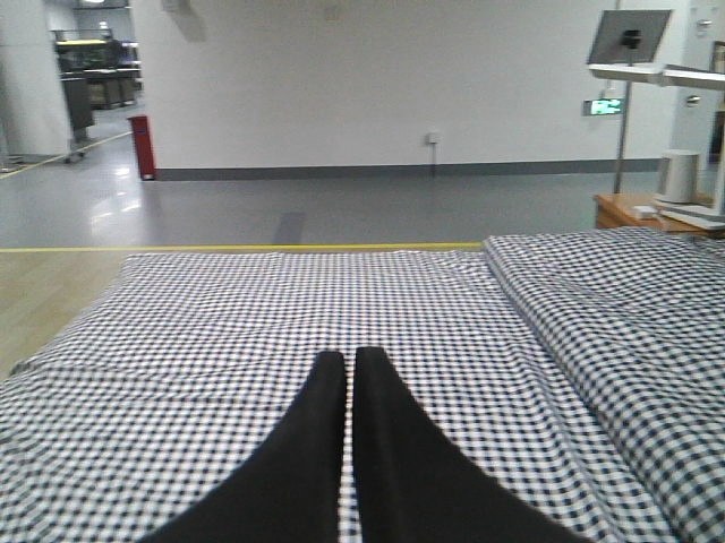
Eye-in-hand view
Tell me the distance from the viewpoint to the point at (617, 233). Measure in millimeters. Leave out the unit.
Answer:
1440
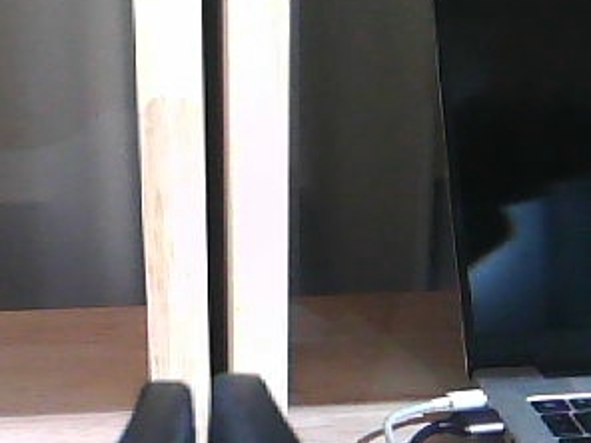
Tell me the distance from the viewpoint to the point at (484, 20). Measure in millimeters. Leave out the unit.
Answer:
529
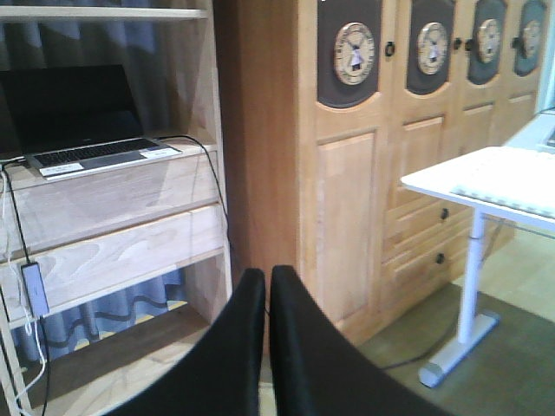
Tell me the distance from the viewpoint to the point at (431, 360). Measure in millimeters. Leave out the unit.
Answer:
1418
